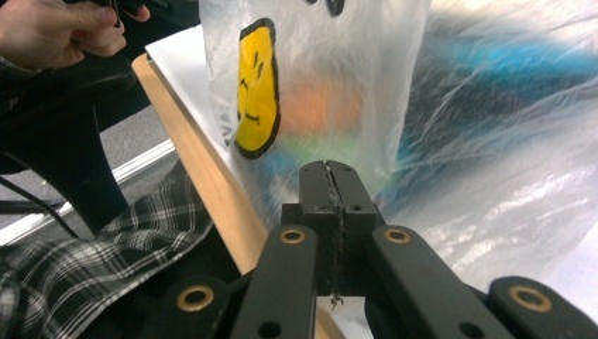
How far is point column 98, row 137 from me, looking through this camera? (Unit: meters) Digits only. 0.431
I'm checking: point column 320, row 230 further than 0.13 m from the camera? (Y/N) N.
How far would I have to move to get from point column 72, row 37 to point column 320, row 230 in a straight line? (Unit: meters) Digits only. 0.317
